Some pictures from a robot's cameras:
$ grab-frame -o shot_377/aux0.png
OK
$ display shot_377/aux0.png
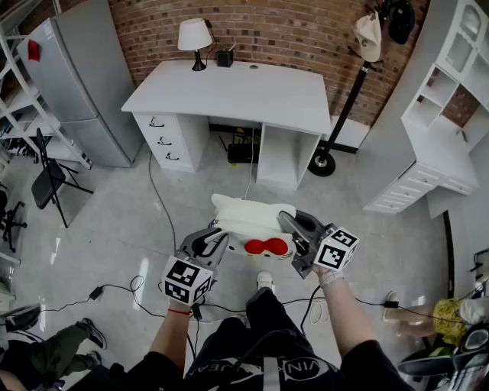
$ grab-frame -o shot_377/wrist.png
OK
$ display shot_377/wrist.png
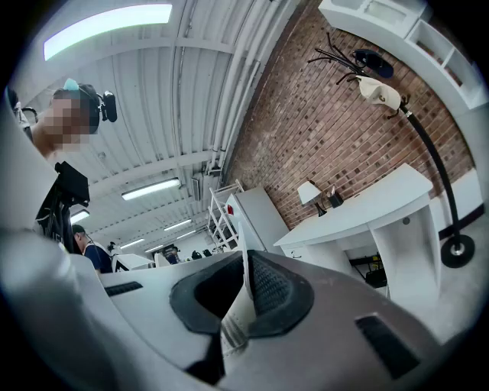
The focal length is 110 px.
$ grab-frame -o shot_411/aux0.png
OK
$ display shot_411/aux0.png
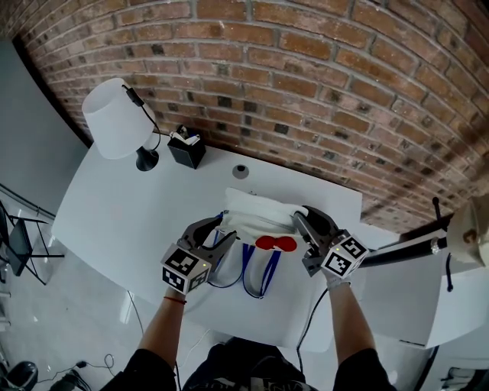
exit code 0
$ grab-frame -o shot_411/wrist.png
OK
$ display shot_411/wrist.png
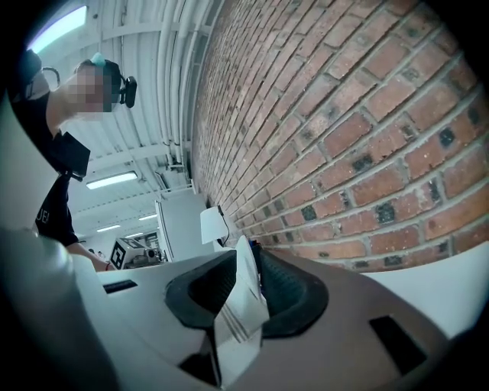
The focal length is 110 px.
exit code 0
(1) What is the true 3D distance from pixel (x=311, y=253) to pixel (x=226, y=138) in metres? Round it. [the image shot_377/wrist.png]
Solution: Approx. 2.1 metres
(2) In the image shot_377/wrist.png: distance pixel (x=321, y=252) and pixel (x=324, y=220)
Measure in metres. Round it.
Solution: Approx. 0.3 metres
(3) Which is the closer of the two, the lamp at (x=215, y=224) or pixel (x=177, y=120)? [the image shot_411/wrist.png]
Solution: The lamp at (x=215, y=224)
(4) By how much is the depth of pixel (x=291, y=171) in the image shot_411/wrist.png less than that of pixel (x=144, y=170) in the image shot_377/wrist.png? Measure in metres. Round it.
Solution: 1.6 metres
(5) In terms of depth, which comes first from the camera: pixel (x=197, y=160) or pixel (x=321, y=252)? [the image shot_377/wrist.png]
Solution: Pixel (x=321, y=252)
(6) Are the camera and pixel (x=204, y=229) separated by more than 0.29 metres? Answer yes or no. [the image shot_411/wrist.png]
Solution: Yes
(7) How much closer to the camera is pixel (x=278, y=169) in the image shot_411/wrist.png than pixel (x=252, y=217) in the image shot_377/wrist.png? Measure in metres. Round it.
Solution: 1.2 metres
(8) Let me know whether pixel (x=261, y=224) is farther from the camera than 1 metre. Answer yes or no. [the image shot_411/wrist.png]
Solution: No
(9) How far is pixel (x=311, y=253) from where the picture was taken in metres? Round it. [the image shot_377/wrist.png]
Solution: Approx. 0.8 metres
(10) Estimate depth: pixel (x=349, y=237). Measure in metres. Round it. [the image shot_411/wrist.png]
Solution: Approx. 0.2 metres
